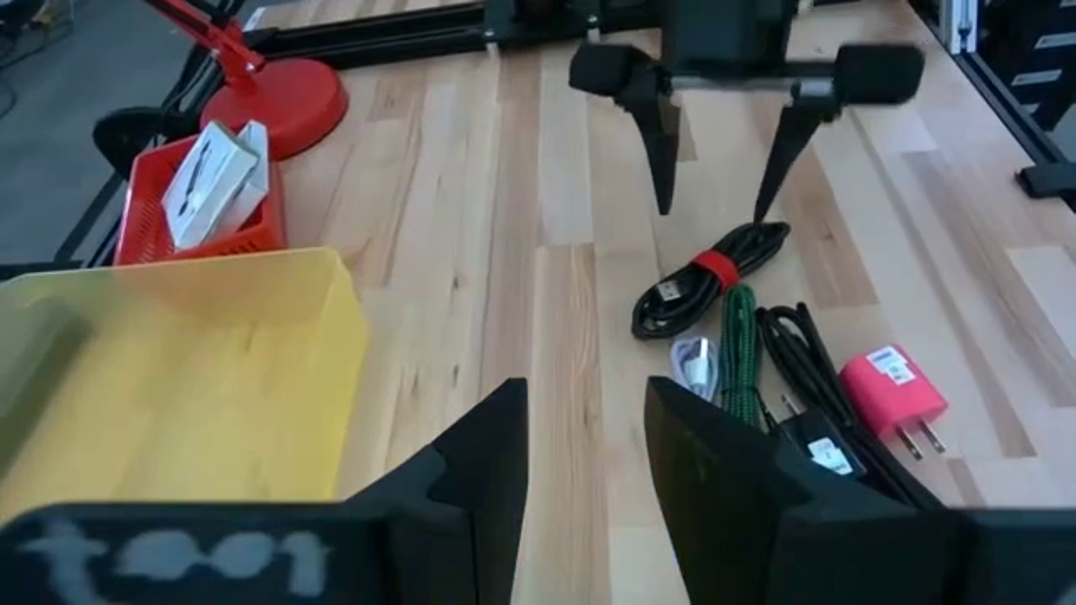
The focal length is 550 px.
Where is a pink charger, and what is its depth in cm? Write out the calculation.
Pixel: (895, 395)
Edge pixels: (861, 356), (938, 451)
Apparent size = √((938 − 861)² + (451 − 356)²) = 122 px
Real size ≈ 6.6 cm
Distance from the camera = focal length × real size ÷ apparent size = 550 × 6.6 ÷ 122 = 29.8 cm
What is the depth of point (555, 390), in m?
0.34
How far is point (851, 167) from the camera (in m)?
0.42
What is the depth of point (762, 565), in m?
0.06
